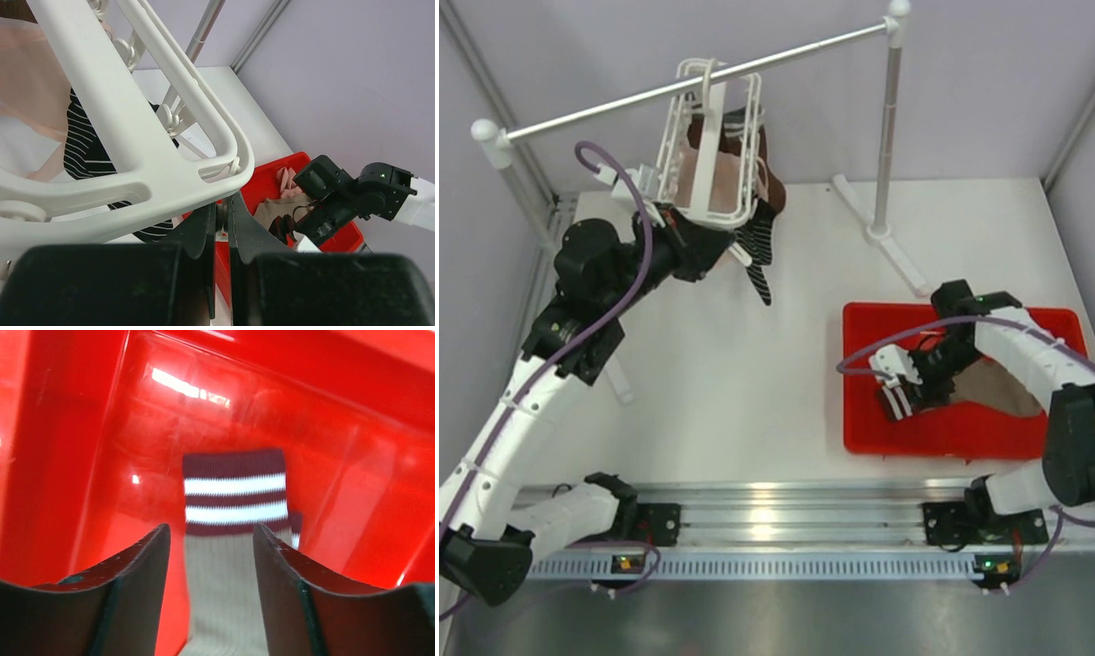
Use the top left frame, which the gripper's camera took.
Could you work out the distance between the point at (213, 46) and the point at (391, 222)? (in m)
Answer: 0.752 meters
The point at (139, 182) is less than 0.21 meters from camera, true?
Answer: yes
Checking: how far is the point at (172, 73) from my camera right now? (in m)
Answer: 0.161 meters
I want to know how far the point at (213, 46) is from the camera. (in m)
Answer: 0.833 meters
